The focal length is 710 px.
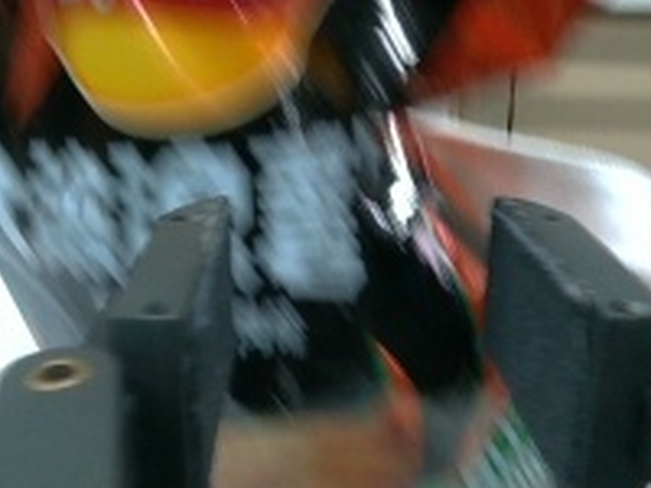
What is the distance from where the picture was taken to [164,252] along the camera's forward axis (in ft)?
0.305

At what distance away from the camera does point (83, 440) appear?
62mm

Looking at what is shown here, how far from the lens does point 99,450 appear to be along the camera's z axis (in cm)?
6.0

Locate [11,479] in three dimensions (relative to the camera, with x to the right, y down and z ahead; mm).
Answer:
(-25, 19, 57)

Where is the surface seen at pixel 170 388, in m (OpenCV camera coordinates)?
(-0.017, 0.016, 0.077)

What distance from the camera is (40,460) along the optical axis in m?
0.059

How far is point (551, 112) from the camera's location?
154.2cm

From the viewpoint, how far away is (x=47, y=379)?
7.1cm

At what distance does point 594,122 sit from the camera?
152.2cm

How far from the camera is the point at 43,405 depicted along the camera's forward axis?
6.6cm

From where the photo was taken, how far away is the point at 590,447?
0.084 m

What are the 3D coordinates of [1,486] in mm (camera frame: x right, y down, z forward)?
(-26, 19, 57)
